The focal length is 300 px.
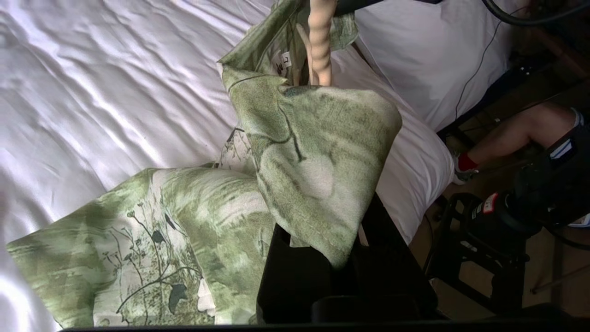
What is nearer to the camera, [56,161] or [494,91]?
[56,161]

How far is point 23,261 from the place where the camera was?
27.8 centimetres

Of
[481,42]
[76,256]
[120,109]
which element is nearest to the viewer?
[76,256]

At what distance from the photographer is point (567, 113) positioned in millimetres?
1101

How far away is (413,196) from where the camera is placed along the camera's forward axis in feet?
1.842

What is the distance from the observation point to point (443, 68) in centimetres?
107.8

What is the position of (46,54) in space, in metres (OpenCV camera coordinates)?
(-0.340, -0.157, 0.411)

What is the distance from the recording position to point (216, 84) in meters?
0.486

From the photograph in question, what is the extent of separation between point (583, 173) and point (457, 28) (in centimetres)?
85.2

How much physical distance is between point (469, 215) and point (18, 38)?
74.9cm

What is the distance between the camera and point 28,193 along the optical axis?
13.00 inches

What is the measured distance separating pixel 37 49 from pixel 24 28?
0.125ft

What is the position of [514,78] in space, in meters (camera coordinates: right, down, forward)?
(0.837, -0.341, 1.122)

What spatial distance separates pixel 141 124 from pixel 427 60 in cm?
102.7

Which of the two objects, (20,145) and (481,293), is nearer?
(20,145)

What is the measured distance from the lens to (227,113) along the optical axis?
1.526 ft

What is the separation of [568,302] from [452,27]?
4.253 ft

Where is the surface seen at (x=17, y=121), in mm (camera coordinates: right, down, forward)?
(-329, -55, 356)

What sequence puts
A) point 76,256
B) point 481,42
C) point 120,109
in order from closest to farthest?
point 76,256 → point 120,109 → point 481,42

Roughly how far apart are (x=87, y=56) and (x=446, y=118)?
3.871 ft

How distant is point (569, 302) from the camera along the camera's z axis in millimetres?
1299

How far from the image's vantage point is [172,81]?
1.541 feet
